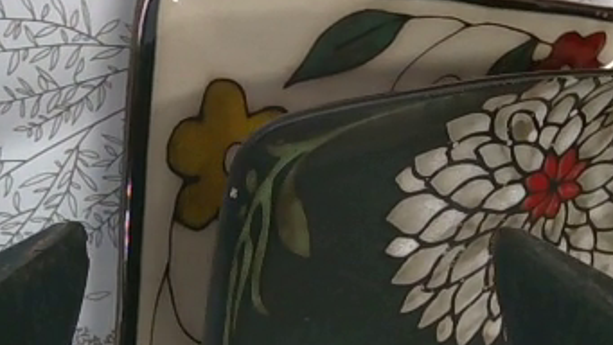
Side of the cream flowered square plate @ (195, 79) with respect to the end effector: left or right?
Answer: left
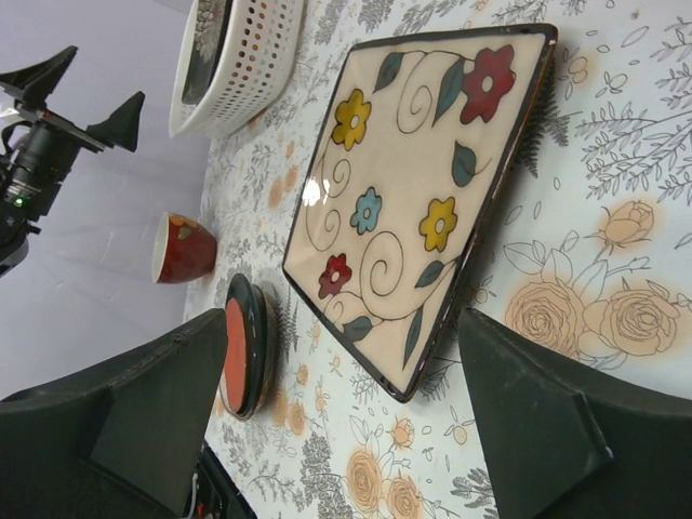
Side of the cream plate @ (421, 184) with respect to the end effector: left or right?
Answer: right
